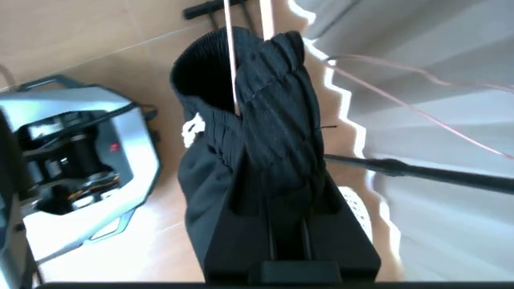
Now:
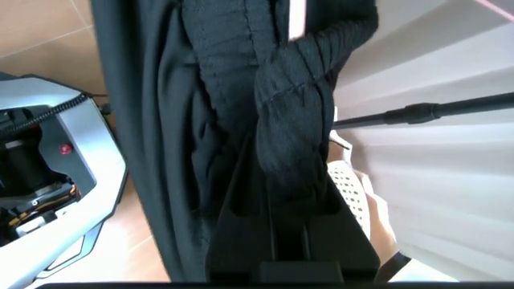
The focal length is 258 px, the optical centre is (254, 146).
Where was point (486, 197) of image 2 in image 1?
[491, 245]
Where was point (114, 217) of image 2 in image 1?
[145, 206]
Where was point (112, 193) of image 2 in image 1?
[145, 186]
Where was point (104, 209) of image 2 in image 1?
[138, 198]
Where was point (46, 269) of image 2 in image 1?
[90, 238]
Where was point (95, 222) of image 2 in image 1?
[129, 207]
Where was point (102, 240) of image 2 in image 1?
[134, 222]
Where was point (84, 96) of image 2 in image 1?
[134, 105]
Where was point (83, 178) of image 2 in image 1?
[124, 171]
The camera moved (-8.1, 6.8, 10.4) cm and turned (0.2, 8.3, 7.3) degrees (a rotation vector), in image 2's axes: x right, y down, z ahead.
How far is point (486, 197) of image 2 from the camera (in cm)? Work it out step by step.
Same point in image 1: (491, 245)
Lens distortion: too large to triangulate
Depth ~ 85.4 cm
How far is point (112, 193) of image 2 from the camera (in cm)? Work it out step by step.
Same point in image 1: (145, 186)
Lens distortion: small
Without the rotation = (145, 186) rotated by (-0.2, -8.3, -7.3) degrees = (104, 207)
Shift in y = 207 - 193 = 14 px
Pixels from centre = 207 - 146 = 61 px
Depth = (focal length * move down - pixels from centre * move ahead) / shift = (258 * 6.8 - 61 * 10.4) / 14 = (1754.4 - 634.4) / 14 = 1120 / 14 = 80.0 cm
